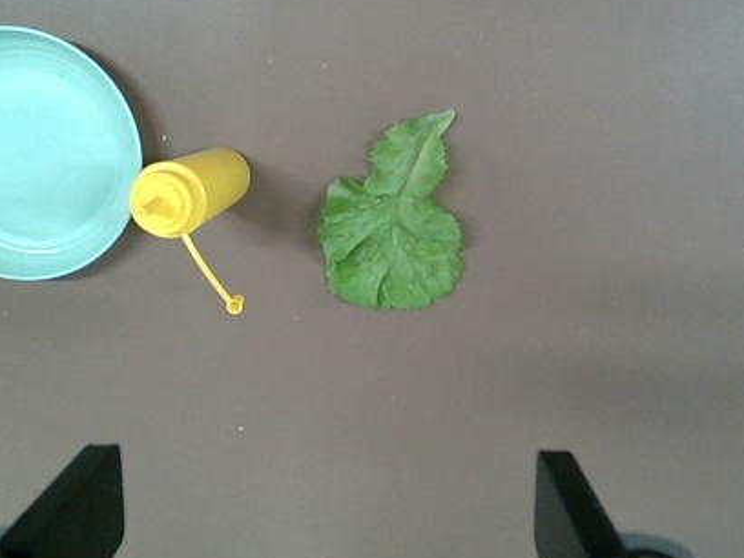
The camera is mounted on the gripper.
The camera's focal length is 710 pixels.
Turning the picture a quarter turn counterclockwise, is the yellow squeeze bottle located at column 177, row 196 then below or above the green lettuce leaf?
below
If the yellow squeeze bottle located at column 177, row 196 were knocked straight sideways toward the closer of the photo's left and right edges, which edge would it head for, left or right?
left
